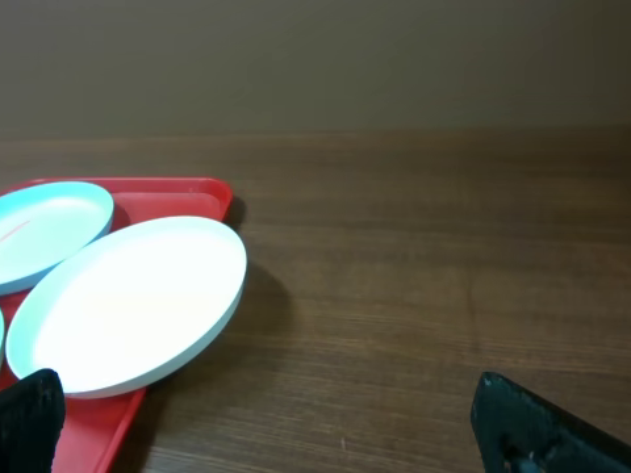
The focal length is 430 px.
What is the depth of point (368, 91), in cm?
55.0
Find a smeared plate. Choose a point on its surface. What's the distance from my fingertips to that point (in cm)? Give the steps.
Where the fingertips would meet: at (267, 391), depth ≈ 9.5 cm
Smeared plate: at (124, 313), depth ≈ 33.7 cm
Ahead = object depth - fingertip depth = 33.7 - 9.5 = 24.2 cm
Right of the fingertips ≈ -11.4 cm
Down from the fingertips ≈ 2.7 cm
Total distance = √(ahead² + right² + down²) = √(24.2² + (-11.4)² + 2.7²) = 26.9 cm
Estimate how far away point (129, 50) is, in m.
0.584
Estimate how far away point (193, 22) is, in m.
0.544
